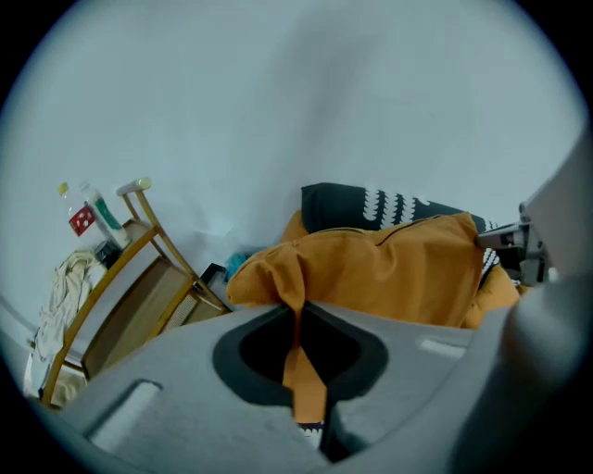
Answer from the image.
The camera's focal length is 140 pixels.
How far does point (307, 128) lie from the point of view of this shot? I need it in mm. 369
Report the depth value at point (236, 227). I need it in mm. 711
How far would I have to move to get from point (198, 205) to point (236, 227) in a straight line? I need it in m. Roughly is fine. 0.23
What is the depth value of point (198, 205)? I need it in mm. 638
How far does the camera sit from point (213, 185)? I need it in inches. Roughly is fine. 23
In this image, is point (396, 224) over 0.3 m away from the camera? Yes.
